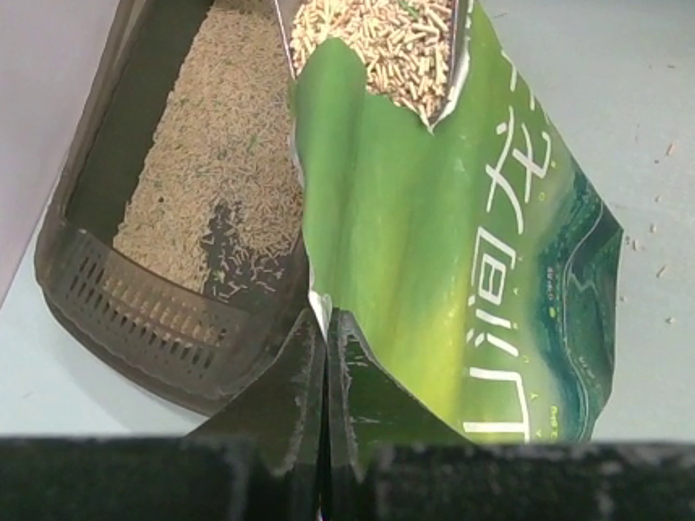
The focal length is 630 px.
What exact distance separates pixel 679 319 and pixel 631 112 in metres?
0.134

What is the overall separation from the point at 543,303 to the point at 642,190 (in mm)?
181

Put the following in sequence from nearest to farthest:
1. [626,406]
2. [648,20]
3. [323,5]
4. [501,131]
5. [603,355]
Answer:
[323,5], [501,131], [603,355], [626,406], [648,20]

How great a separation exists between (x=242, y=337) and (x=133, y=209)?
206mm

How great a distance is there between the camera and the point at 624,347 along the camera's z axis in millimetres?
384

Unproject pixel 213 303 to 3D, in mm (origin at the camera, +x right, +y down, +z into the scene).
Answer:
(-90, 28, 423)

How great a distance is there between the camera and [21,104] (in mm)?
564

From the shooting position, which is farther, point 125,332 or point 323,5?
point 125,332

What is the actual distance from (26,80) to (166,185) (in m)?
0.171

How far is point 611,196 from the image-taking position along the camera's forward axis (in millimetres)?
401

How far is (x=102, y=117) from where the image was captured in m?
0.488

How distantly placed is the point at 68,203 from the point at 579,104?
1.238ft

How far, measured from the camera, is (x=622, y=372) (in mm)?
382

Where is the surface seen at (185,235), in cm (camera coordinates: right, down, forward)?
(-13.4, -2.1, 52.0)

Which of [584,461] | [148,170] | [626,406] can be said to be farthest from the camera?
[148,170]

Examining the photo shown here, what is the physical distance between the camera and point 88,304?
1.504 feet

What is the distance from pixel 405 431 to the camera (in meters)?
0.076

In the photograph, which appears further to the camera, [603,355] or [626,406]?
[626,406]

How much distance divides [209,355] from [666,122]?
324 millimetres

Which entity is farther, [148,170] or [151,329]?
[148,170]

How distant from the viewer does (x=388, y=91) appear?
0.183 metres

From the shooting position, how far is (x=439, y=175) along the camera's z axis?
0.630ft

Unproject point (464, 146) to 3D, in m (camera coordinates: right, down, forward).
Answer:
(0.037, -0.037, 0.202)
